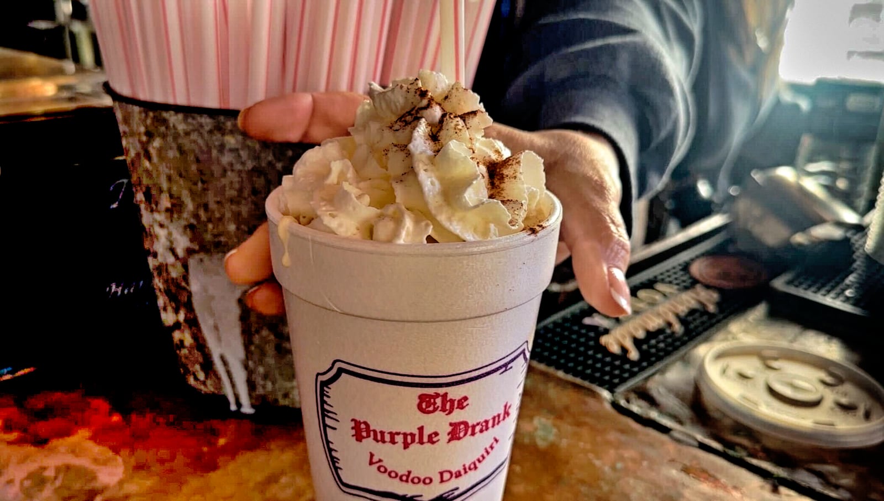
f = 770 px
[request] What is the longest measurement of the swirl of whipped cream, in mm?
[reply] 80mm
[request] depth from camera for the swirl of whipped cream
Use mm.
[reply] 227mm
